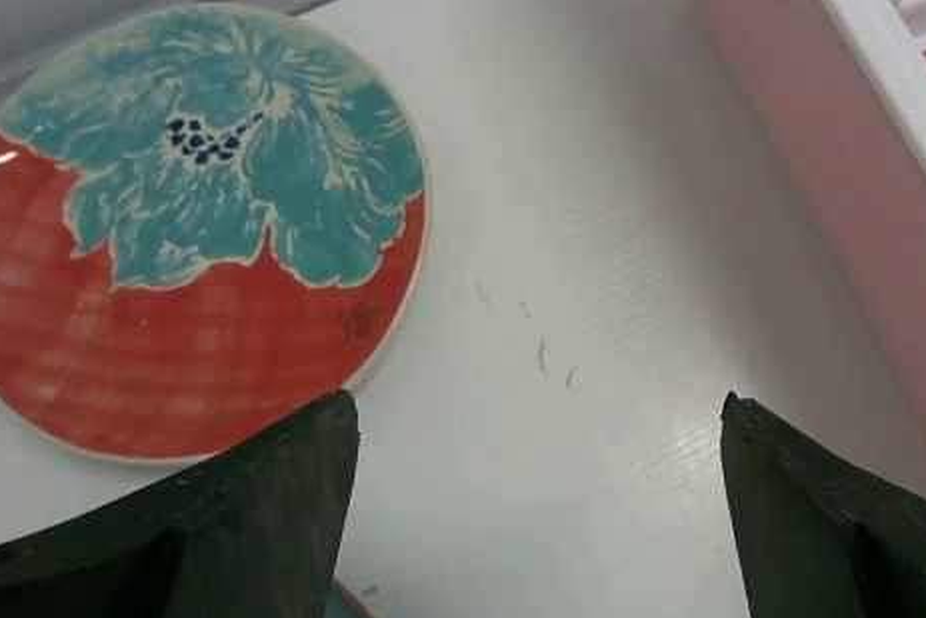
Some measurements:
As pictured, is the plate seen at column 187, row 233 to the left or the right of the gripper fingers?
Left.
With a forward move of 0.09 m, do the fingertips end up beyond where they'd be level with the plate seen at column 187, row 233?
No.
